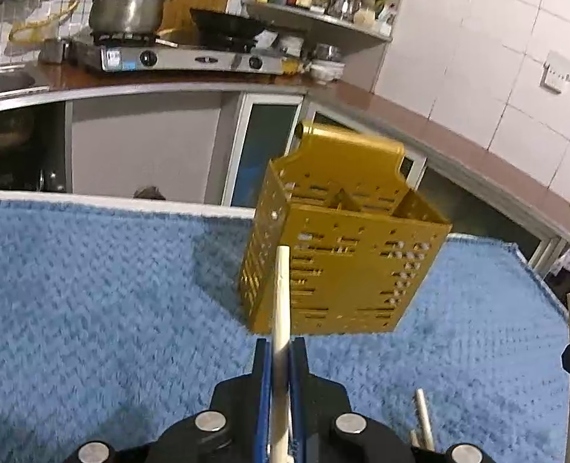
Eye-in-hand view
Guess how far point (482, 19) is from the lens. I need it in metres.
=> 1.319 metres
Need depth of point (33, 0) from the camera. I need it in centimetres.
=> 90.7 centimetres
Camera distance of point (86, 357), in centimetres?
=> 24.2 centimetres
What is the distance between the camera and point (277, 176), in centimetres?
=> 28.4 centimetres
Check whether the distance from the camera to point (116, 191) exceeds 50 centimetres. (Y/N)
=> Y
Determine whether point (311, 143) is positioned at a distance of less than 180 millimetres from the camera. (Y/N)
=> N
